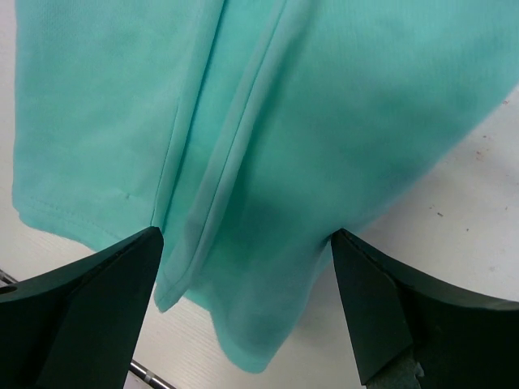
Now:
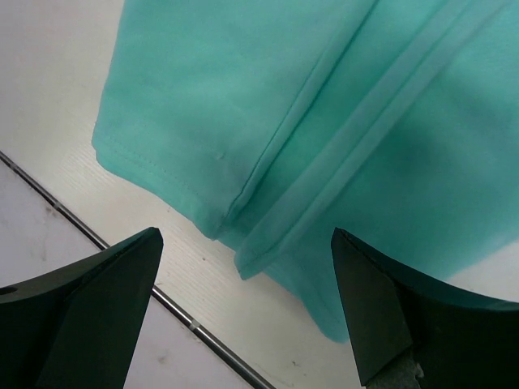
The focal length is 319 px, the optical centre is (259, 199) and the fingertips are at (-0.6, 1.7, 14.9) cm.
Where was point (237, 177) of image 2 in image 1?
[144, 213]
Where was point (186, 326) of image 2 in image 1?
[141, 378]
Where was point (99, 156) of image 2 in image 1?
[22, 215]
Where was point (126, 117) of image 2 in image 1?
[38, 175]
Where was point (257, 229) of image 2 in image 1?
[171, 259]
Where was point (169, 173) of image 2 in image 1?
[86, 220]
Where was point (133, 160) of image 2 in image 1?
[52, 214]
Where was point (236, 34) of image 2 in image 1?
[114, 87]
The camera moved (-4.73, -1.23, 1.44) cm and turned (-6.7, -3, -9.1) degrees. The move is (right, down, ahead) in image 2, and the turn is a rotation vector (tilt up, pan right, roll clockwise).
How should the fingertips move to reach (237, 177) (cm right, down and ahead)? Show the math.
Same point in image 1: (144, 213)
Lens distortion: small
Corrected for the turn = (144, 213) rotated by (6.7, 3, 9.1) degrees = (164, 159)
Parallax in x = 164 − 237 = -73 px
Pixels from centre = 164 − 259 = -95 px
Depth = (focal length × move right − pixels from centre × move ahead) ÷ parallax = (319 × (-4.73) − (-95) × 1.44) ÷ (-73) = (-1508.87 − (-136.8)) ÷ (-73) = -1372.07 ÷ (-73) = 18.8 cm
Right of the camera = (x − centre x) × depth ÷ focal length = (237 − 259) × 18.8 ÷ 319 = -1.3 cm
Down from the camera = (y − centre y) × depth ÷ focal length = (177 − 199) × 18.8 ÷ 319 = -1.3 cm
From the fingertips = (right, down, depth) − fingertips = (-1.3, -1.3, 18.8) − (-0.6, 1.7, 14.9) = (-0.7, -3.0, 3.9) cm
If I closed now, would that point be between the fingertips? no
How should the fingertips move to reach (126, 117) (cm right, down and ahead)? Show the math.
Same point in image 1: (38, 175)
Lens distortion: small
Corrected for the turn = (38, 175) rotated by (6.7, 3, 9.1) degrees = (67, 105)
Parallax in x = 67 − 126 = -59 px
Pixels from centre = 67 − 259 = -192 px
Depth = (focal length × move right − pixels from centre × move ahead) ÷ parallax = (319 × (-4.73) − (-192) × 1.44) ÷ (-59) = (-1508.87 − (-276.48)) ÷ (-59) = -1232.39 ÷ (-59) = 20.9 cm
Right of the camera = (x − centre x) × depth ÷ focal length = (126 − 259) × 20.9 ÷ 319 = -8.7 cm
Down from the camera = (y − centre y) × depth ÷ focal length = (117 − 199) × 20.9 ÷ 319 = -5.4 cm
From the fingertips = (right, down, depth) − fingertips = (-8.7, -5.4, 20.9) − (-0.6, 1.7, 14.9) = (-8.1, -7.1, 6.0) cm
If I closed now, would that point be between the fingertips? no
